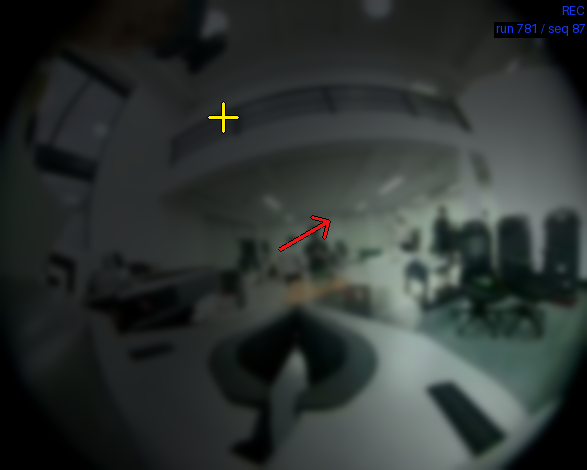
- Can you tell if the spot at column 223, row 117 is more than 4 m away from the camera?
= Nope.
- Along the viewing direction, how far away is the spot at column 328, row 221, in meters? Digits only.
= 5.49
